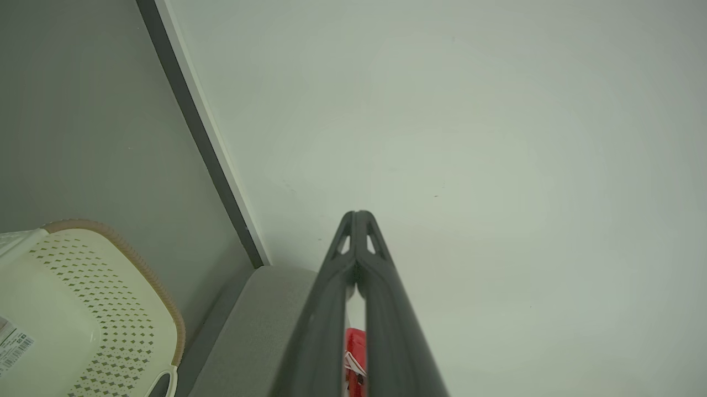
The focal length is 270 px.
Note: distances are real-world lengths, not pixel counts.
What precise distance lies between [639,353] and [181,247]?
141.9cm

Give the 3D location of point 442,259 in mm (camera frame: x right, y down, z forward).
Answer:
(265, 153, 826)

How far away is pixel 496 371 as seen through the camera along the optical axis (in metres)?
1.025

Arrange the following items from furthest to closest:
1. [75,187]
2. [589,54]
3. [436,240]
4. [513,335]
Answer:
[513,335] → [436,240] → [589,54] → [75,187]

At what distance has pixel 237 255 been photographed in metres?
0.825

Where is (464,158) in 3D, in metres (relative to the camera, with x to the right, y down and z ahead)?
(0.260, -0.125, 0.643)

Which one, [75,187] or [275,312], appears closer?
[75,187]

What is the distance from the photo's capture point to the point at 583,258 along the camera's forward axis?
770 mm

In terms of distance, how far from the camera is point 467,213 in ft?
2.386

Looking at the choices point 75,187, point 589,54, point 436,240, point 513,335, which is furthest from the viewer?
point 513,335

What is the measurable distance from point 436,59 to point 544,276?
71.9 cm

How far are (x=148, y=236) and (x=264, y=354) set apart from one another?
1.137 ft

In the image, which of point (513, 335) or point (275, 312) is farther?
point (513, 335)

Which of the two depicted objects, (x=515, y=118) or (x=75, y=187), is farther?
(x=515, y=118)

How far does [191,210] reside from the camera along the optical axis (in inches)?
25.88

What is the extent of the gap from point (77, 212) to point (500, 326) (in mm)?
1173

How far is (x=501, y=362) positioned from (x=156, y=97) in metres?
1.371

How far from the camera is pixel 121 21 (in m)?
0.465

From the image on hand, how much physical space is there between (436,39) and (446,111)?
0.143 meters

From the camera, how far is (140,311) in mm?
405

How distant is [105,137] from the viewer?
0.448m

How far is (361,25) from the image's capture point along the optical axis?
503mm

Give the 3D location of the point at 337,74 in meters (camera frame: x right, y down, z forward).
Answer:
(-0.039, -0.284, 0.554)
